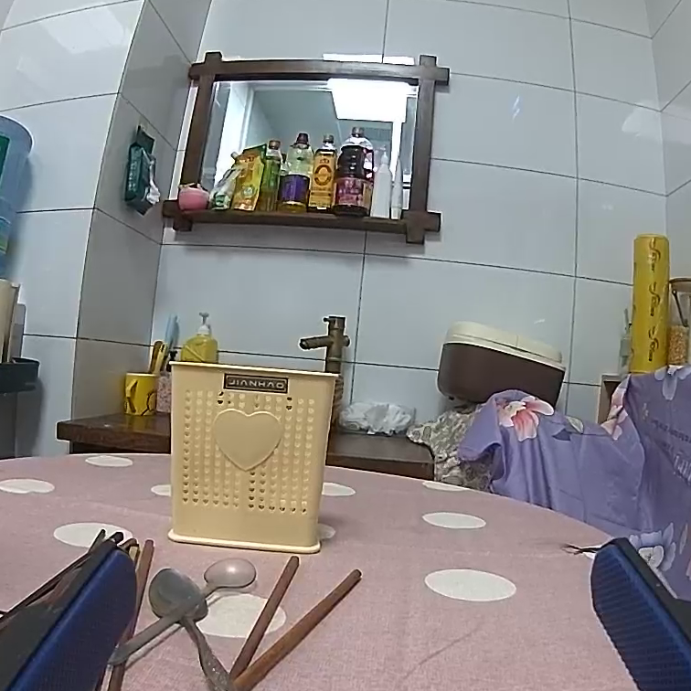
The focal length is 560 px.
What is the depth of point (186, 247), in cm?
155.1
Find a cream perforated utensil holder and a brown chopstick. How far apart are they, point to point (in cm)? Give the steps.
Cream perforated utensil holder: at (248, 431), depth ~ 46.2 cm
Brown chopstick: at (313, 617), depth ~ 33.3 cm
Gap in the image plane ~ 12.6 cm
Depth gap = 46.2 - 33.3 = 12.9 cm
Straight-line distance = sqrt(gap in the image plane**2 + depth gap**2) = sqrt(12.6**2 + 12.9**2) = 18.0 cm
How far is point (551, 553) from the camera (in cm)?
51.2
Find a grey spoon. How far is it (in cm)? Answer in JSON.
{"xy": [176, 596], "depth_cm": 32.7}
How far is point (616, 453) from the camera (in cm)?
104.1
